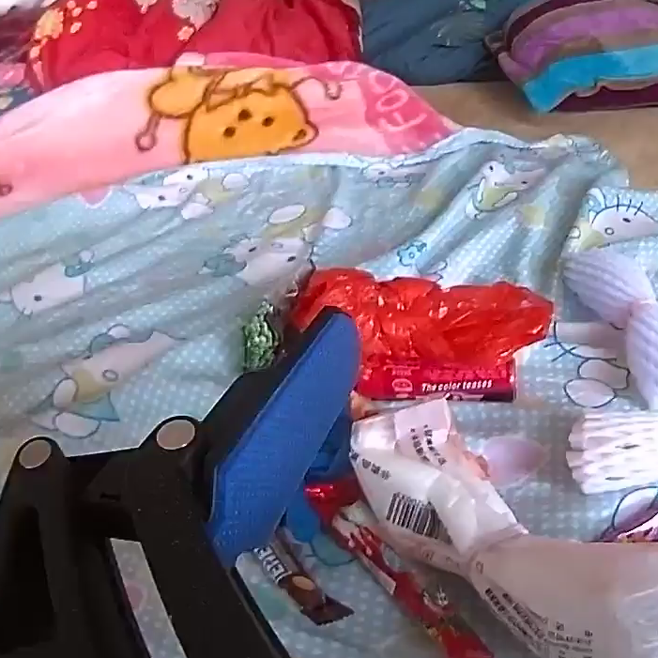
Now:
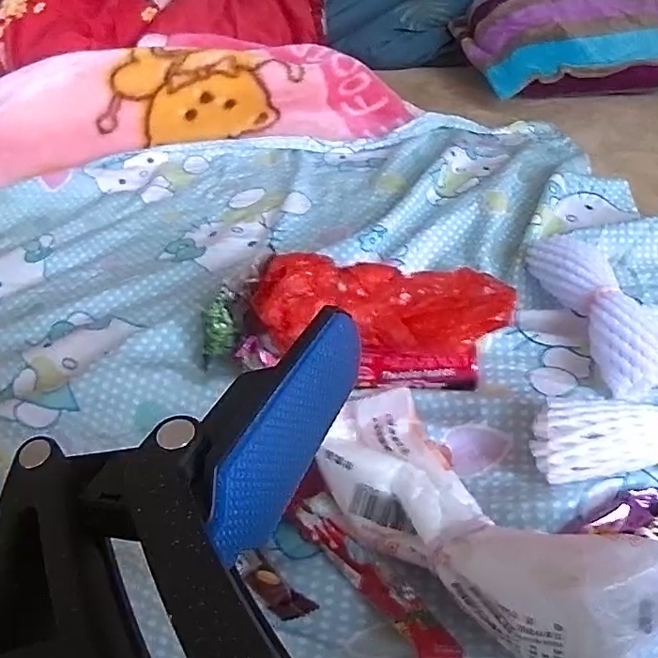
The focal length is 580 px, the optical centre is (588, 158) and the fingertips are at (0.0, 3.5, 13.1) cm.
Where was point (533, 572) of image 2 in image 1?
[564, 579]
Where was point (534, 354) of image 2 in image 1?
[572, 366]
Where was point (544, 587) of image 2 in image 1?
[575, 594]
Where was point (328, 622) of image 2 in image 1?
[361, 627]
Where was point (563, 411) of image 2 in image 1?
[599, 422]
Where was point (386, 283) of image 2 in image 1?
[424, 297]
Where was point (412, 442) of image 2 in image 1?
[449, 452]
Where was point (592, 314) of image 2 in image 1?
[629, 327]
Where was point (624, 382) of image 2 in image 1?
out of view
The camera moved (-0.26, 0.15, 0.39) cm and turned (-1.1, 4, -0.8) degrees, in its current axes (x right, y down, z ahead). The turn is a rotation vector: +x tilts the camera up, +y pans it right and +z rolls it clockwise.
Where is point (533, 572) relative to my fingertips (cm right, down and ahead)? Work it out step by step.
In image 1: (564, 579)
Lens distortion: too large to triangulate
Estimated depth ≈ 15.3 cm
Right of the camera ≈ -1.8 cm
Down from the camera ≈ 13.5 cm
From the fingertips = (right, down, depth) - fingertips = (-1.8, 13.5, 15.3) - (0.0, 3.5, 13.1) = (-1.8, 10.0, 2.2) cm
Between the fingers? no
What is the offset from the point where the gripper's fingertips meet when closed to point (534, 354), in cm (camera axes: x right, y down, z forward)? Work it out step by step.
In image 1: (572, 366)
Lens distortion: small
Corrected for the turn = (572, 366) rotated by (1.1, -4, 0.8) degrees = (529, 354)
Disparity in x = 529 - 534 = -5 px, too small to triangulate
Estimated depth ≈ 35.2 cm
Right of the camera ≈ -3.4 cm
Down from the camera ≈ 12.4 cm
From the fingertips = (right, down, depth) - fingertips = (-3.4, 12.4, 35.2) - (0.0, 3.5, 13.1) = (-3.4, 8.9, 22.1) cm
Between the fingers? no
